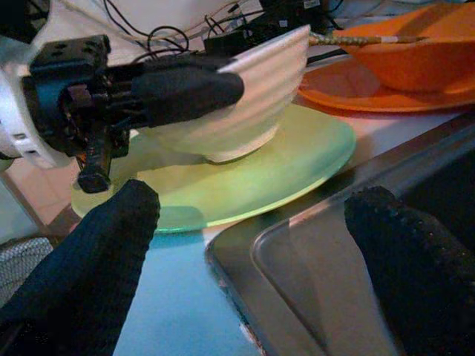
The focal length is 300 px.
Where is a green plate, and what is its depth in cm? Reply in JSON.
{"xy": [203, 194], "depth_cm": 21.9}
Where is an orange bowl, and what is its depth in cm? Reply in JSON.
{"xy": [449, 22], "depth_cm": 34.4}
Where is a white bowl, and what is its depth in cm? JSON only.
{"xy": [233, 131], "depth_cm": 19.2}
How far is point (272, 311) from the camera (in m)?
0.132
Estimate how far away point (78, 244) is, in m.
0.065
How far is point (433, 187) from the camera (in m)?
0.205
